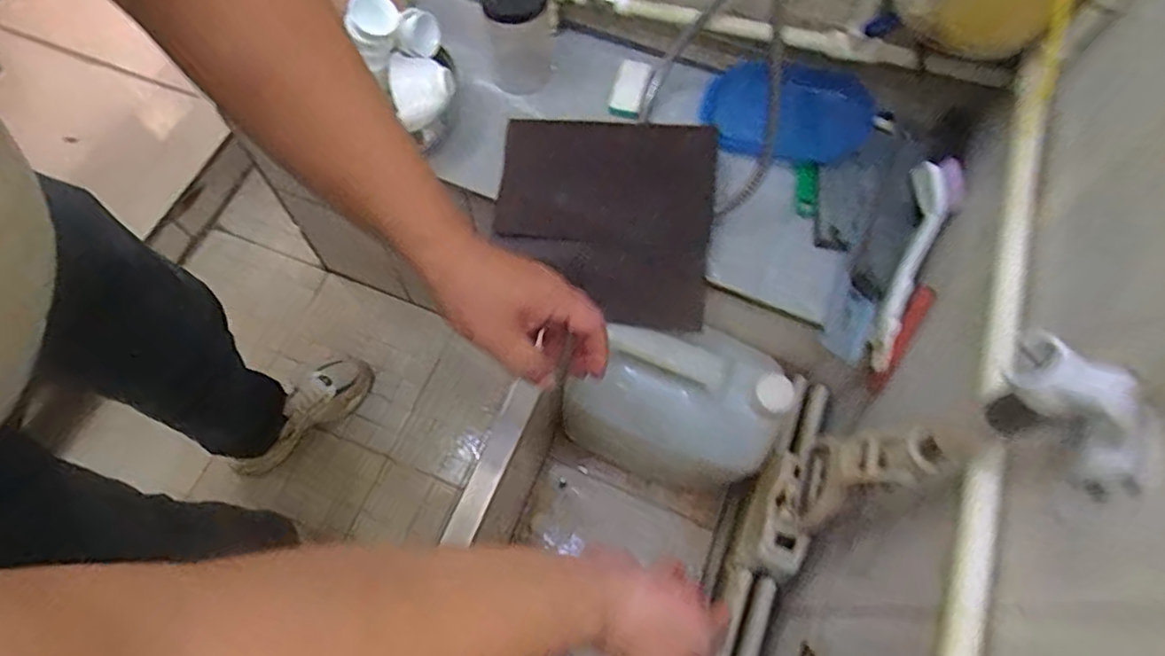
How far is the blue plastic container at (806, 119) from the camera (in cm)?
76.9
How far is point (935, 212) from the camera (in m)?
0.66
